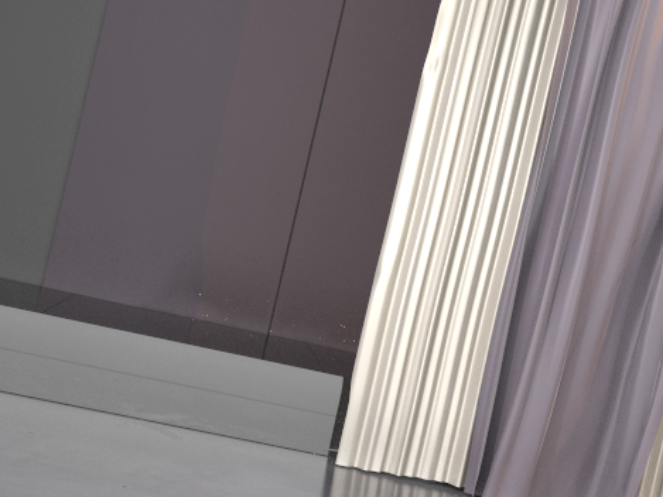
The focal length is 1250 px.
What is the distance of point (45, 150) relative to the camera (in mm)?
5528

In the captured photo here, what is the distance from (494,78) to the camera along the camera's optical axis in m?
4.48

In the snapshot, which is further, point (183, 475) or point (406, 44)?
point (406, 44)

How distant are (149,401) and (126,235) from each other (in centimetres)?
117

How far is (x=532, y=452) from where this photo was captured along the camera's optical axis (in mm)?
4335

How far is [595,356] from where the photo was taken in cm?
443

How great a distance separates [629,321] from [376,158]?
1558 millimetres

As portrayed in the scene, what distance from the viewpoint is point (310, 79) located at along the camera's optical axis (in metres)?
5.59

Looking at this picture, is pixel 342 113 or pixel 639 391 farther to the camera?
pixel 342 113

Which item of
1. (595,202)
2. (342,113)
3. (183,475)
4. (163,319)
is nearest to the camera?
(183,475)

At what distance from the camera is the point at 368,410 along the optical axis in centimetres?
451

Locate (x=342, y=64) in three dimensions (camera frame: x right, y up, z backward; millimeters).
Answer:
(53, 824, -5595)

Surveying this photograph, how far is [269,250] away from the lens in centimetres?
560

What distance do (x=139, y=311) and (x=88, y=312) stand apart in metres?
0.51

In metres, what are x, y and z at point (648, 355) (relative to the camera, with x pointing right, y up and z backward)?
(1.14, -0.38, -4.44)

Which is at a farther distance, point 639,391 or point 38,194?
point 38,194

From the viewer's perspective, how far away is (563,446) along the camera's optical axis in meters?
4.45

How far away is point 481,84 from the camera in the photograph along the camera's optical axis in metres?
4.49

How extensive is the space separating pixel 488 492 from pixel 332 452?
63 centimetres

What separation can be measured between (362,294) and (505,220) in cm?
125

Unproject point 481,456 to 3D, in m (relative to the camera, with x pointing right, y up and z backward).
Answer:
(0.52, -0.73, -4.35)

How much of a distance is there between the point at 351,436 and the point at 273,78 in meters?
1.83

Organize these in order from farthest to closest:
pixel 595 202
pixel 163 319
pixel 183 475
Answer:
pixel 163 319, pixel 595 202, pixel 183 475
